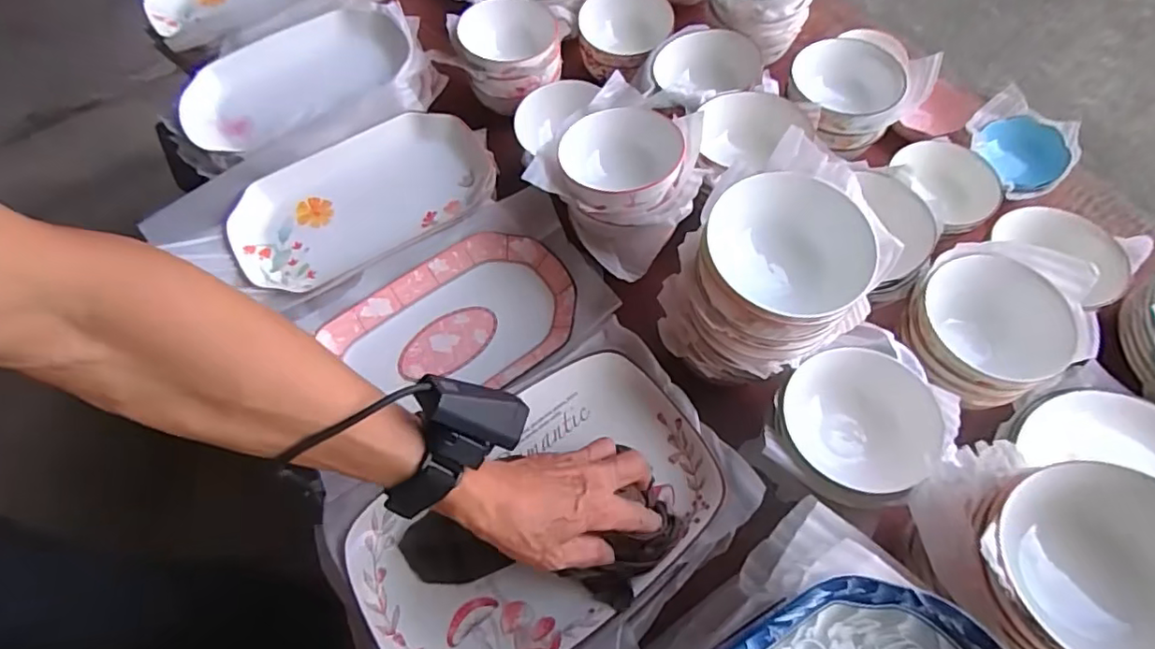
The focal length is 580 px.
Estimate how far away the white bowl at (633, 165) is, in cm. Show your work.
Opposite edges: (557, 158), (693, 158)
Physical span ~ 14.3 cm
Apparent span = 693 - 557 = 136 px
Depth = focal length * physical span / apparent span = 580 * 14.3 / 136 = 61.0 cm
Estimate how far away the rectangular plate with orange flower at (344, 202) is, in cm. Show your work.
Opposite edges: (235, 259), (484, 145)
Physical span ~ 32.0 cm
Apparent span = sqrt((484 - 235)**2 + (259 - 145)**2) = 274 px
Depth = focal length * physical span / apparent span = 580 * 32.0 / 274 = 67.7 cm
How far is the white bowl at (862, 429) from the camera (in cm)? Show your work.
Opposite edges: (782, 420), (944, 420)
Physical span ~ 13.7 cm
Apparent span = 944 - 782 = 162 px
Depth = focal length * physical span / apparent span = 580 * 13.7 / 162 = 49.0 cm
